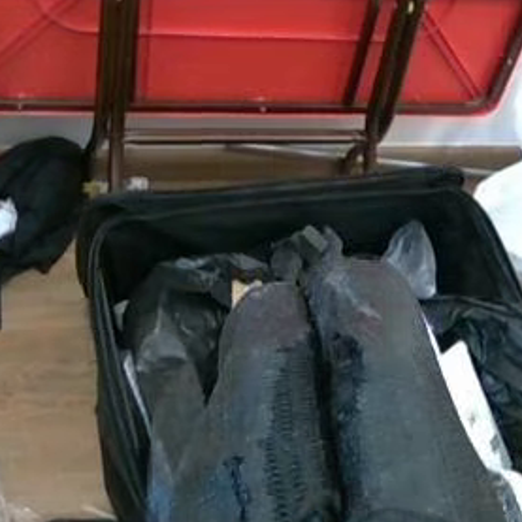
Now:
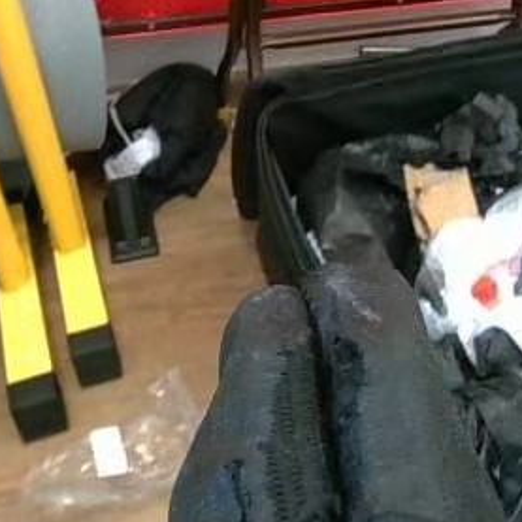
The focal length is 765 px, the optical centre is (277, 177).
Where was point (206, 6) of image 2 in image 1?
[76, 93]
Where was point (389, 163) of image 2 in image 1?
[218, 280]
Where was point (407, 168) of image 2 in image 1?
[237, 284]
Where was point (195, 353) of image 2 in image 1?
[16, 439]
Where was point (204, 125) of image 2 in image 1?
[65, 200]
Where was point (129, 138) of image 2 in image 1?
out of view
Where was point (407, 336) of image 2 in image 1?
on the gripper
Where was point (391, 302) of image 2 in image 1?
on the gripper
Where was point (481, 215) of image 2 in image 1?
hidden
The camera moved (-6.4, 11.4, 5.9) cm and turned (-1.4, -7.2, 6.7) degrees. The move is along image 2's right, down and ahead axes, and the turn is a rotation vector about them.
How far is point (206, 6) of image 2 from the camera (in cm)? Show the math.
Same point in image 1: (76, 93)
Lens distortion: small
Corrected for the turn = (76, 93) rotated by (1.4, 7.2, -6.7) degrees = (166, 94)
Parallax in y = 94 - 6 = 88 px
Pixels from centre = 94 - 177 = -83 px
Depth = (focal length · move down - pixels from centre · move ahead) / parallax = (765 · 11.4 - (-83) · 5.9) / 88 = (8721 - (-489.7)) / 88 = 9210.7 / 88 = 104.7 cm
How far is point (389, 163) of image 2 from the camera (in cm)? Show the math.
Same point in image 1: (218, 280)
Lens distortion: small
Corrected for the turn = (218, 280) rotated by (1.4, 7.2, -6.7) degrees = (325, 262)
Parallax in y = 262 - 163 = 99 px
Pixels from centre = 262 - 177 = 85 px
Depth = (focal length · move down - pixels from centre · move ahead) / parallax = (765 · 11.4 - 85 · 5.9) / 99 = (8721 - 501.5) / 99 = 8219.5 / 99 = 83.0 cm
